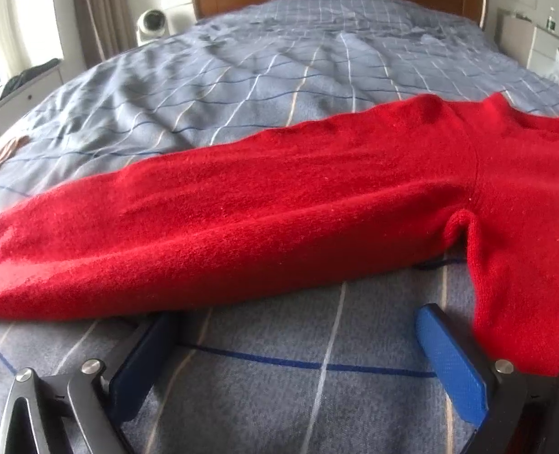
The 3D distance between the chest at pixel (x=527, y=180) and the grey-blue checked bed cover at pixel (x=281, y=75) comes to 25 centimeters.
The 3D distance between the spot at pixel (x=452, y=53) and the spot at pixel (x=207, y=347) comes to 73 centimeters.
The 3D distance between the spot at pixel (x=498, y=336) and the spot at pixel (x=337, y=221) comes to 8 centimeters.
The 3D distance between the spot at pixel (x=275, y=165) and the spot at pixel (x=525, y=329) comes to 14 centimeters.
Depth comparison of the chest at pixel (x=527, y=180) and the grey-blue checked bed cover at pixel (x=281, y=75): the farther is the grey-blue checked bed cover.
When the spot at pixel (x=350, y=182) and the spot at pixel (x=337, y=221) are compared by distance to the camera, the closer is the spot at pixel (x=337, y=221).
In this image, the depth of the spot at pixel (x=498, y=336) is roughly 7 centimeters.
